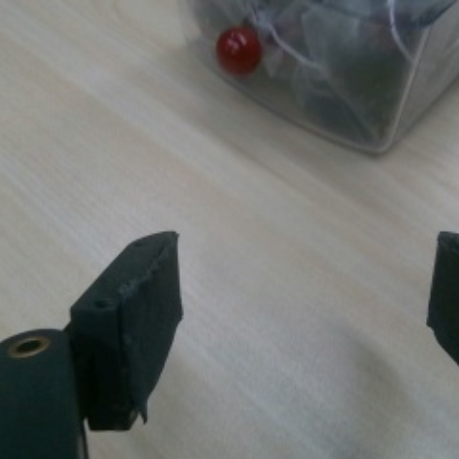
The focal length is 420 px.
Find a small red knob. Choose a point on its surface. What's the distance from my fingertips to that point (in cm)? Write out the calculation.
Where the fingertips would meet: at (300, 253), depth ≈ 11.2 cm
Small red knob: at (238, 44), depth ≈ 14.9 cm
Forward = object depth - fingertip depth = 14.9 - 11.2 = 3.7 cm
Right of the fingertips ≈ -1.9 cm
Down from the fingertips ≈ -7.3 cm
Total distance = sqrt(forward^2 + right^2 + down^2) = sqrt(3.7^2 + (-1.9)^2 + (-7.3)^2) = 8.4 cm
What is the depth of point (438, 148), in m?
0.177
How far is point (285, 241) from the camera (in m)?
0.145
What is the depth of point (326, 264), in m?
0.141
